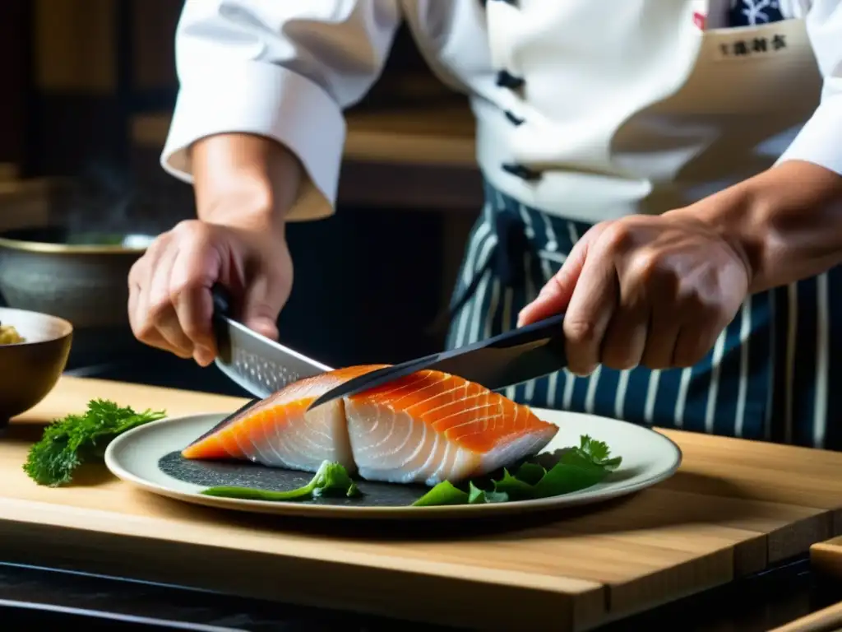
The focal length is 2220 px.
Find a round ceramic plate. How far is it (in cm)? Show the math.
Pixel: (375, 501)
Opposite edges: (113, 471), (677, 463)
Apparent size = √((677 − 113)² + (471 − 463)²) = 564 px
True size ≈ 28.1 cm
Distance from the camera = focal length × true size / apparent size = 2220 × 28.1 / 564 = 110.6 cm
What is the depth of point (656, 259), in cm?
112.0
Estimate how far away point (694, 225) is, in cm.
116.3
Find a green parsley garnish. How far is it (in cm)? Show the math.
Pixel: (80, 440)
Opposite edges: (27, 471), (164, 411)
Apparent size = √((164 − 27)² + (471 − 411)²) = 150 px
True size ≈ 7.7 cm
Distance from the camera = focal length × true size / apparent size = 2220 × 7.7 / 150 = 114.0 cm
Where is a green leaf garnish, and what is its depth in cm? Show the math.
Pixel: (534, 479)
Opposite edges: (413, 505), (622, 458)
Apparent size = √((622 − 413)² + (505 − 458)²) = 214 px
True size ≈ 10.3 cm
Distance from the camera = focal length × true size / apparent size = 2220 × 10.3 / 214 = 106.9 cm
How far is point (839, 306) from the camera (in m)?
1.398
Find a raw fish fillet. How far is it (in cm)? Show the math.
Pixel: (384, 428)
Opposite edges: (182, 453), (556, 428)
Apparent size = √((556 − 182)² + (453 − 428)²) = 375 px
True size ≈ 18.6 cm
Distance from the camera = focal length × true size / apparent size = 2220 × 18.6 / 375 = 110.1 cm
